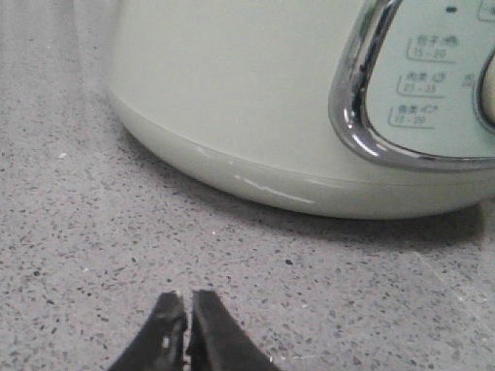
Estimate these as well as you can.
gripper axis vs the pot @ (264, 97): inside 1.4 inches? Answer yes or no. No
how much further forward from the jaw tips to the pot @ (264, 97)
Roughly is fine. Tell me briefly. 4 inches forward.
